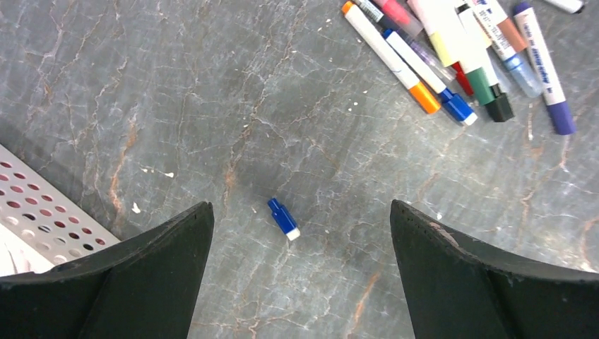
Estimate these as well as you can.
(1) How far ahead of the fingertips is the orange cap at pixel (419, 91), measured along the gripper's pointing direction?
A. 14.2 centimeters
B. 26.0 centimeters
Solution: A. 14.2 centimeters
(2) Along the direction of approach, how far does the purple cap at pixel (560, 114) lie ahead of the tips?
A. 12.6 centimeters
B. 19.8 centimeters
C. 8.1 centimeters
D. 31.0 centimeters
Solution: A. 12.6 centimeters
(3) What's the lateral misalignment of the white perforated tray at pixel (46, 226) relative to the jaws?
A. right: 20.2 centimeters
B. left: 20.2 centimeters
Solution: B. left: 20.2 centimeters
(4) How far are the tips of the gripper jaws from the blue cap at pixel (454, 104)?
A. 19.2 centimeters
B. 35.9 centimeters
Solution: A. 19.2 centimeters
(5) How far in the gripper's pointing direction does the white perforated tray lie beyond the fingertips?
A. 3.9 centimeters
B. 2.4 centimeters
C. 0.9 centimeters
D. 1.5 centimeters
Solution: A. 3.9 centimeters
(6) Left or right: which way must the jaws travel to line up with the orange cap at pixel (419, 91)?
A. left
B. right
Solution: B. right
